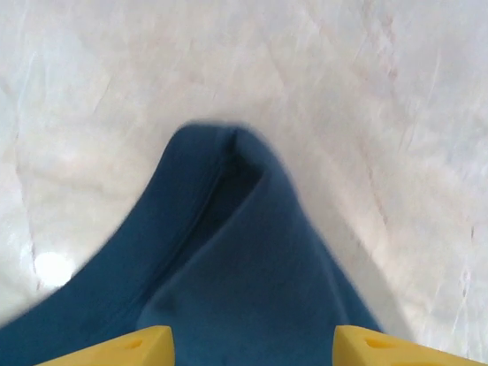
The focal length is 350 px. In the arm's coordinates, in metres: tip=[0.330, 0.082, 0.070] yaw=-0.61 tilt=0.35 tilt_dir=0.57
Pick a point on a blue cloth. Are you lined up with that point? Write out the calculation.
Blue cloth: at (217, 256)
Going straight down, the gripper lands at: (236, 285)
Gap right in the picture ≈ -0.007 m
Gap up in the picture ≈ 0.012 m
Picture right, in the arm's axes = (cos(yaw), sin(yaw)) = (cos(-0.61), sin(-0.61)) = (0.820, -0.573)
Picture up, in the arm's axes = (-sin(yaw), cos(yaw)) = (0.573, 0.820)
Move = gap right × picture right + gap up × picture up = -0.007 × (0.820, -0.573) + 0.012 × (0.573, 0.820) = (0.001, 0.014) m
Goal = tip + move = (0.330, 0.082) + (0.001, 0.014) = (0.331, 0.096) m
Length of the move = √(0.001² + 0.014²) = 0.014 m
Lined up (within 0.02 m)? 0.014 < 0.02, so yes
